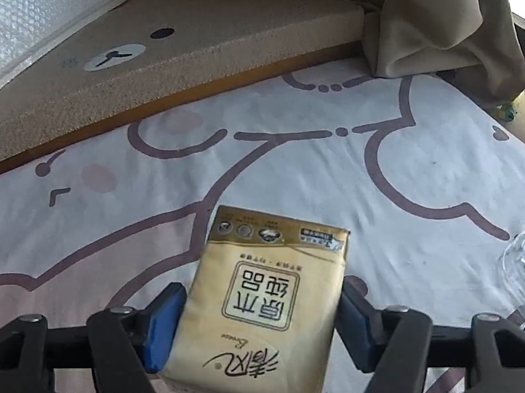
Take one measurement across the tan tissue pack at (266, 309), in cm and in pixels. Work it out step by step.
Physical span ≈ 4.8 cm
Endpoints: (188, 294), (333, 323)
Span in pixels = sqrt((333 - 188)^2 + (323 - 294)^2) = 148 px
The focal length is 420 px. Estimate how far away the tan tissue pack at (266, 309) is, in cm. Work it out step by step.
Distance = focal length * physical span / span in pixels = 420 * 4.8 / 148 = 13.6 cm
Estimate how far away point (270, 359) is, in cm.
12.0
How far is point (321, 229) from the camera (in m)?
0.15
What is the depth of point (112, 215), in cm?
33.5
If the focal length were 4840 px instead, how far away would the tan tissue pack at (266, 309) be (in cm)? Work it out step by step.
Distance = focal length * physical span / span in pixels = 4840 * 4.8 / 148 = 157.0 cm
